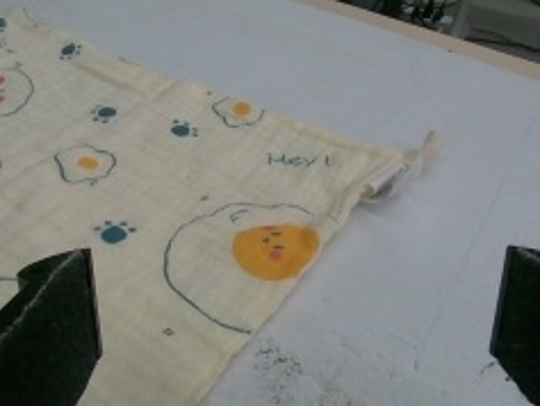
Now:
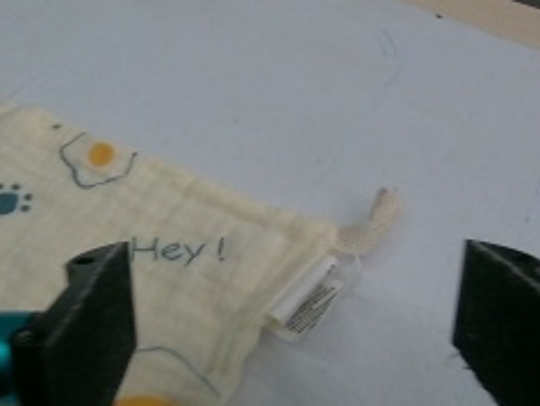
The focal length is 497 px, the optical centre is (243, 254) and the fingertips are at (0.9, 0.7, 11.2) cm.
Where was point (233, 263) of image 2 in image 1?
[336, 167]
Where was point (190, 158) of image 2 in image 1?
[300, 115]
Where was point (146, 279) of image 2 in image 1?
[280, 173]
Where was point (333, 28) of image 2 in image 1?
[381, 53]
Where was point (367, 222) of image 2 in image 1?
[421, 149]
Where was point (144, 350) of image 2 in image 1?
[286, 207]
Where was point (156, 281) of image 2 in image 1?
[287, 175]
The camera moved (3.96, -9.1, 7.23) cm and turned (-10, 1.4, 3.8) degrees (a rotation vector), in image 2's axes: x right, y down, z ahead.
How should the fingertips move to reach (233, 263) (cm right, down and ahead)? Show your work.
Match in image 1: (336, 167)
Lens distortion: small
Corrected for the turn = (336, 167) rotated by (10, -1.4, -3.8) degrees = (318, 68)
Shift in y = 68 - 263 = -195 px
Pixels from centre = 68 - 254 = -186 px
Depth = (focal length * move down - pixels from centre * move ahead) / shift = (497 * (-9.1) - (-186) * 7.23) / (-195) = (-4522.7 - (-1344.78)) / (-195) = -3177.92 / (-195) = 16.3 cm
Right of the camera = (x - centre x) * depth / focal length = (233 - 243) * 16.3 / 497 = -0.3 cm
Down from the camera = (y - centre y) * depth / focal length = (263 - 254) * 16.3 / 497 = 0.3 cm
From the fingertips = (right, down, depth) - fingertips = (-0.3, 0.3, 16.3) - (0.9, 0.7, 11.2) = (-1.2, -0.4, 5.1) cm
Would the fingertips close on that exact spot? no
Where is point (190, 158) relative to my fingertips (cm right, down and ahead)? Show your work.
Match in image 1: (300, 115)
Lens distortion: small
Corrected for the turn = (300, 115) rotated by (10, -1.4, -3.8) degrees = (278, 13)
Shift in y = 13 - 158 = -145 px
Pixels from centre = 13 - 254 = -241 px
Depth = (focal length * move down - pixels from centre * move ahead) / shift = (497 * (-9.1) - (-241) * 7.23) / (-145) = (-4522.7 - (-1742.43)) / (-145) = -2780.27 / (-145) = 19.2 cm
Right of the camera = (x - centre x) * depth / focal length = (190 - 243) * 19.2 / 497 = -2.0 cm
Down from the camera = (y - centre y) * depth / focal length = (158 - 254) * 19.2 / 497 = -3.7 cm
From the fingertips = (right, down, depth) - fingertips = (-2.0, -3.7, 19.2) - (0.9, 0.7, 11.2) = (-2.9, -4.4, 8.0) cm
Would the fingertips close on that exact spot? no
